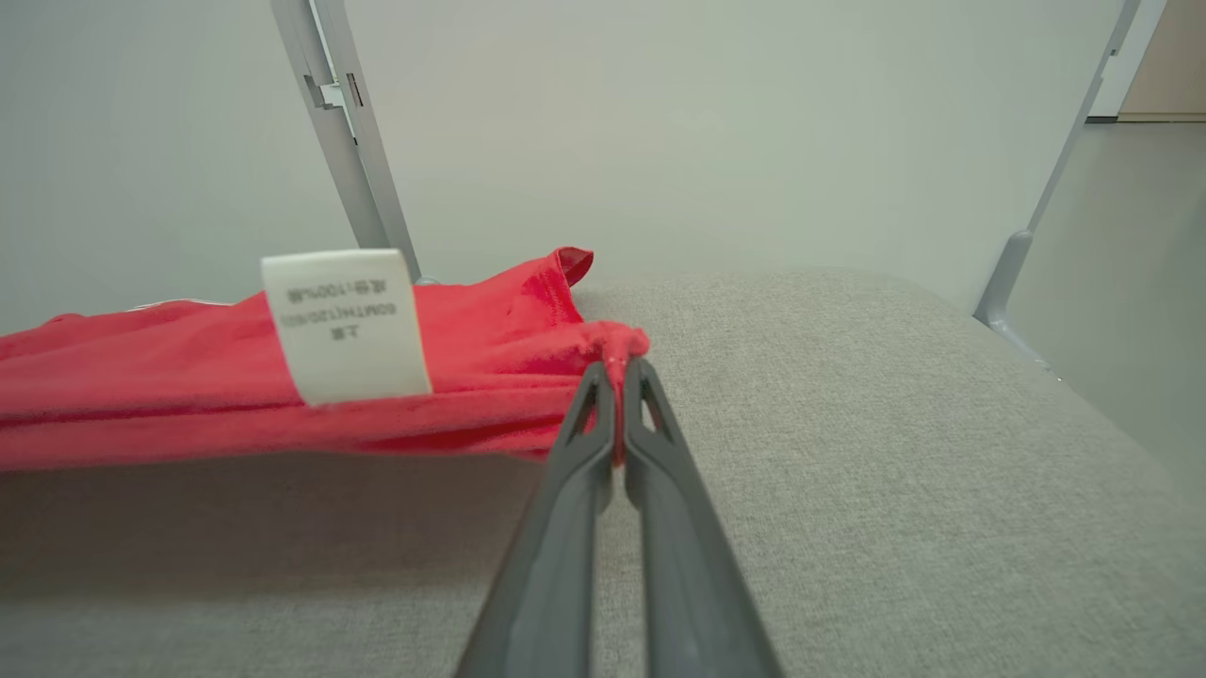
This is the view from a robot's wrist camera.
1. Planning a pinch grasp on the white rectangular care label: how wide is it?
Options: 14 millimetres | 27 millimetres
27 millimetres
2. What distance is the white rectangular care label from the camera at?
Options: 93 millimetres | 33 millimetres | 56 millimetres
93 millimetres
